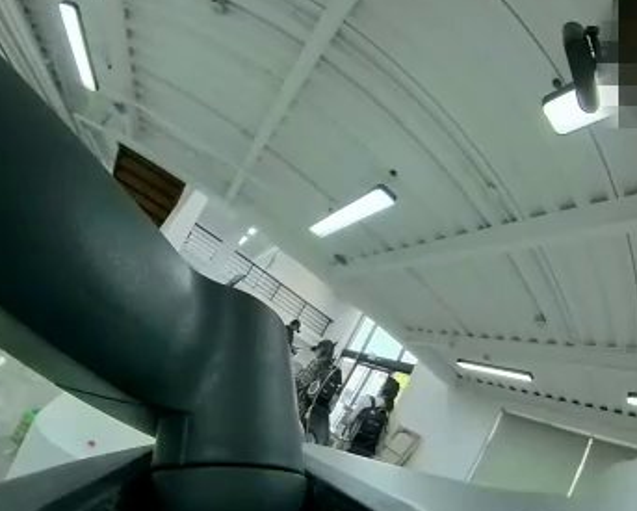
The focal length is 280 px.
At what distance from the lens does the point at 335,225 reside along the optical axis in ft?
9.965

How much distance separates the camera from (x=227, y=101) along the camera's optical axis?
2575mm

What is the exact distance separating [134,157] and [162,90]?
5.624ft

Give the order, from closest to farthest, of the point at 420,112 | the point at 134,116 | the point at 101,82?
the point at 420,112 → the point at 101,82 → the point at 134,116

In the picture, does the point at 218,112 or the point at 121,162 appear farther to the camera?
the point at 121,162

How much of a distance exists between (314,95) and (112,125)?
3109mm

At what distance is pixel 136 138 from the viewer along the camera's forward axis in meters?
3.415

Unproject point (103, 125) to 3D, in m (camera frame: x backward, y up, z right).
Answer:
(-3.195, 2.073, -2.908)

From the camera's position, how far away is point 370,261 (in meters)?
3.818

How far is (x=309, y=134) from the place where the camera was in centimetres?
261.3

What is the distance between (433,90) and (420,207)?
1.143 m

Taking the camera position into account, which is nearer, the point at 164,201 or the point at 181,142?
the point at 181,142

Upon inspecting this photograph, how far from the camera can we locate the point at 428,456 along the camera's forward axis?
5030 millimetres

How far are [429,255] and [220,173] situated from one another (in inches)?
112.56

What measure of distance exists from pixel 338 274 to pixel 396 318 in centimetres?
155.9

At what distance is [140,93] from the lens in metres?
2.810

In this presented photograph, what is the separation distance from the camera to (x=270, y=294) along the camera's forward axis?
815.3cm

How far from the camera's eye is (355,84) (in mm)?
2003

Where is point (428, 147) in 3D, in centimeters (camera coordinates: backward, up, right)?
(-219.5, 81.3, 84.5)

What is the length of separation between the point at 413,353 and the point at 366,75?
4787 millimetres

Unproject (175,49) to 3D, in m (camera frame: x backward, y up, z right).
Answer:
(-2.142, 1.971, -1.132)

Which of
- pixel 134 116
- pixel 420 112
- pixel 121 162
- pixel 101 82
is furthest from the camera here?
pixel 121 162

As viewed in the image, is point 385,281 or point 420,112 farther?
point 385,281
